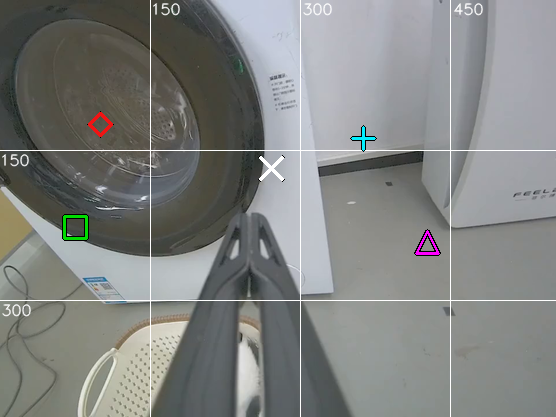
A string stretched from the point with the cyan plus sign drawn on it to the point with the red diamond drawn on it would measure 78 centimetres.
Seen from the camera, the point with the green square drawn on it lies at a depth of 50 centimetres.
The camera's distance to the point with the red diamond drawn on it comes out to 45 centimetres.
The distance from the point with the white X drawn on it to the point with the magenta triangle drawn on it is 50 centimetres.
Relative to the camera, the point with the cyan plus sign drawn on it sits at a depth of 96 centimetres.
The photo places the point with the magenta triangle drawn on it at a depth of 74 centimetres.
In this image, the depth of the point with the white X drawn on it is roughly 44 centimetres.
